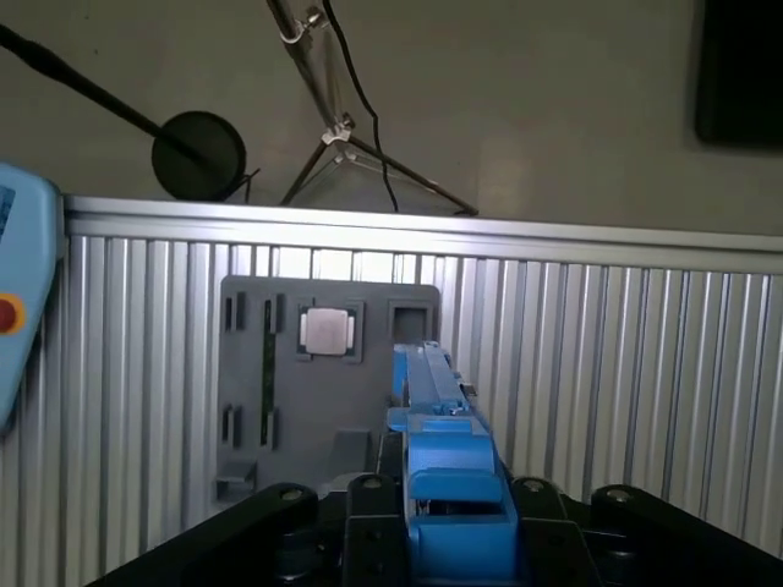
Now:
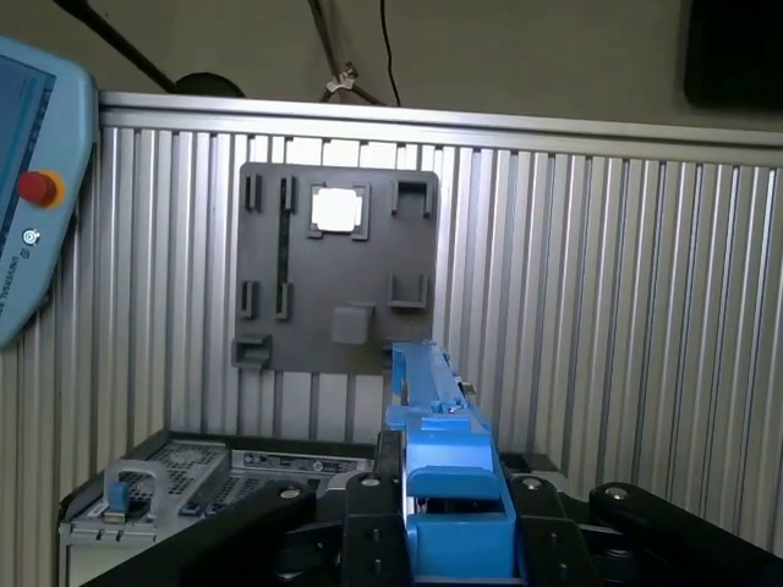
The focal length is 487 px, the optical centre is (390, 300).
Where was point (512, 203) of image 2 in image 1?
[519, 317]
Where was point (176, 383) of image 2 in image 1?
[153, 513]
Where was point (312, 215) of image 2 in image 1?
[300, 337]
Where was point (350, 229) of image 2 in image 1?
[342, 352]
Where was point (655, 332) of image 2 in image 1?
[675, 455]
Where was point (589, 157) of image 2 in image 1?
[604, 266]
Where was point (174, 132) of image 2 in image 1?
[148, 241]
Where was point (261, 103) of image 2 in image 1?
[242, 209]
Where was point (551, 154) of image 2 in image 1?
[563, 264]
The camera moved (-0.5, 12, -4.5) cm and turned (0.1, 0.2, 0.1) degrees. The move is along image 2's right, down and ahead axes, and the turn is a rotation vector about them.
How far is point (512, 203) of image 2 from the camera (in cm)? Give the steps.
In image 1: (519, 317)
Lens distortion: small
With the camera's turn undone = (519, 317) rotated by (-0.1, -0.2, -0.1) degrees = (517, 318)
Parallax in y = 318 − 203 = 115 px
Pixels from centre = 318 − 300 = 18 px
Depth = (focal length × move down − pixels from centre × move ahead) ÷ parallax = (487 × 12 − 18 × (-4.5)) ÷ 115 = (5844 − (-81)) ÷ 115 = 5925 ÷ 115 = 51.5 cm
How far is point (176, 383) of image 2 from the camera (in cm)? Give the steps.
In image 1: (153, 513)
Lens distortion: small
With the camera's turn undone = (153, 513) rotated by (-0.1, -0.2, -0.1) degrees = (151, 515)
Parallax in y = 515 − 383 = 132 px
Pixels from centre = 515 − 300 = 215 px
Depth = (focal length × move down − pixels from centre × move ahead) ÷ parallax = (487 × 12 − 215 × (-4.5)) ÷ 132 = (5844 − (-967.5)) ÷ 132 = 6811.5 ÷ 132 = 51.6 cm
